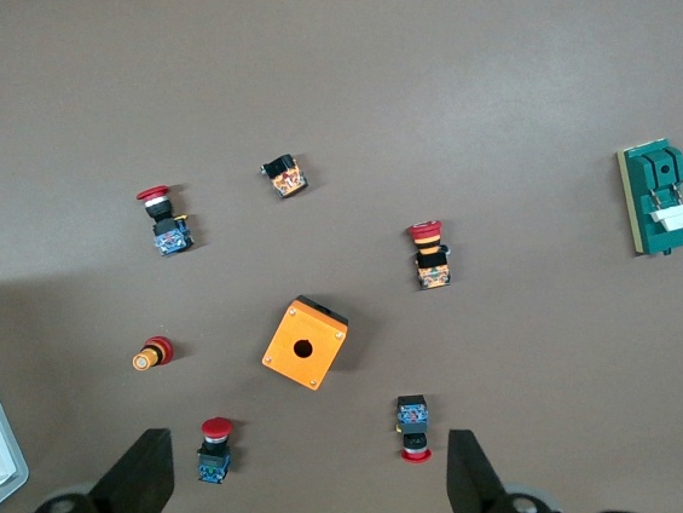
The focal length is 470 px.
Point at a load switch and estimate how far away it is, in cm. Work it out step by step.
Position in the image: (658, 197)
Opposite edges: (647, 142), (668, 253)
Span in the image = sqrt((668 - 647)^2 + (253 - 142)^2) = 113 px
Actual span ≈ 12.4 cm
Distance from the camera = focal length * actual span / span in the image = 470 * 12.4 / 113 = 51.6 cm
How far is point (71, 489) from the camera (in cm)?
65.5
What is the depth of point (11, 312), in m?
0.612
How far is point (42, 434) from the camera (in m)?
0.642
